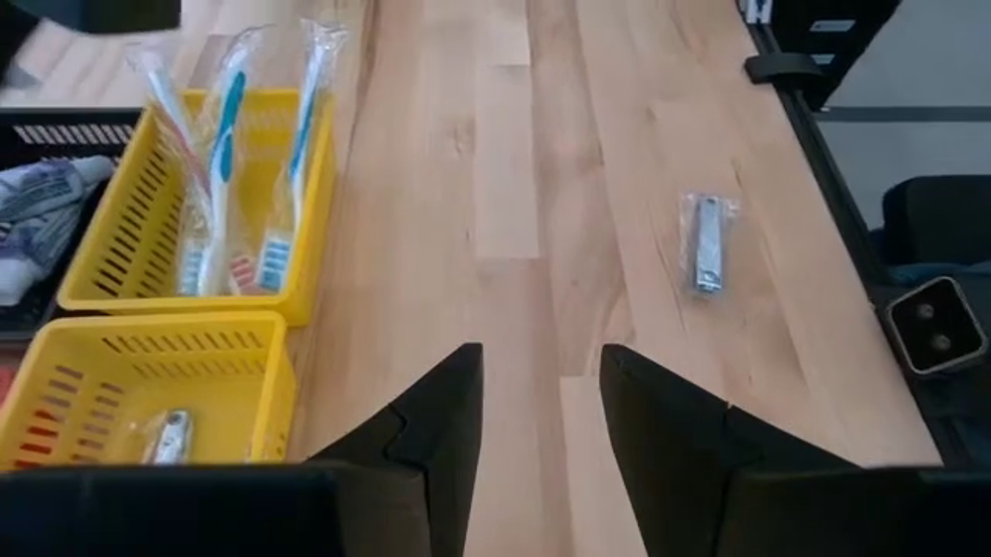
Q: What's the straight-line gap from fingertip to the black basket at (47, 133)? Give it in cm.
A: around 38.0 cm
Q: need to line the fingers up with the yellow basket at (115, 370), which way, left or right?
A: left
Q: State the up/down offset of the yellow basket at (115, 370) from the gripper's pointing line in the gripper's own frame. Give it in cm.
A: 7.4 cm down
Q: Measured only along the gripper's pointing direction, how far away from the fingertips is the yellow basket at (115, 370)? Give it in cm.
A: around 12.7 cm
